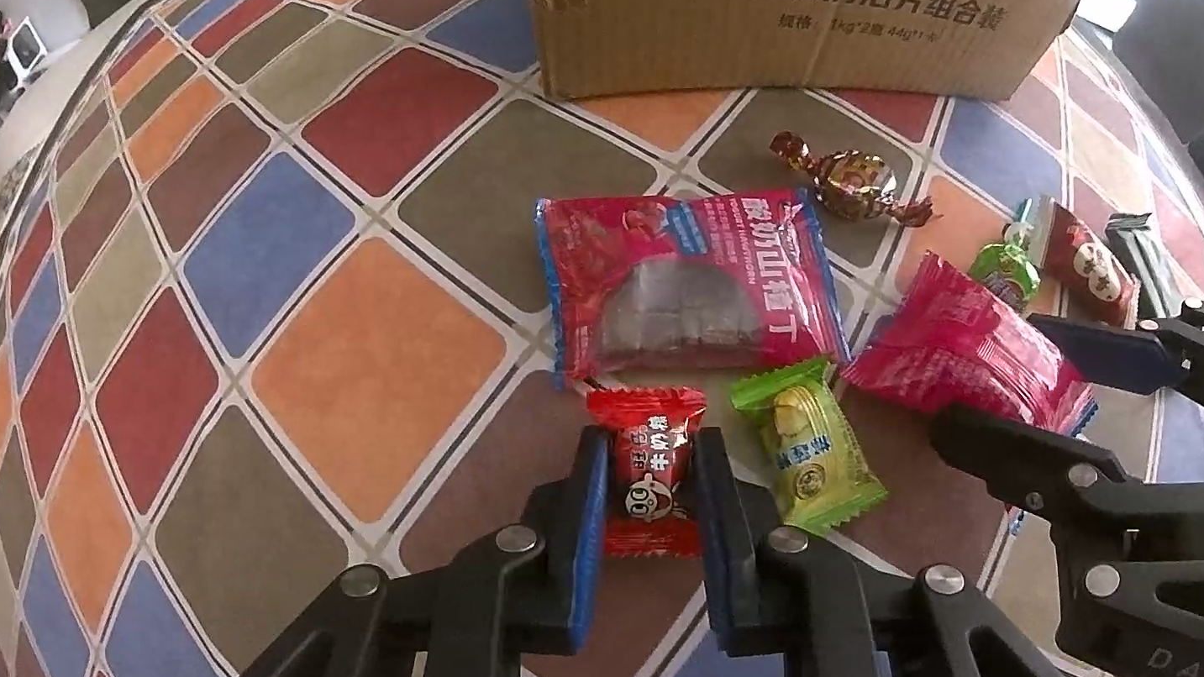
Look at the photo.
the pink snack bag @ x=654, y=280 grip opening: 4.6 cm.
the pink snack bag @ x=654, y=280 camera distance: 13.3 cm.
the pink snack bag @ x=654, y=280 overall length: 8.0 cm.
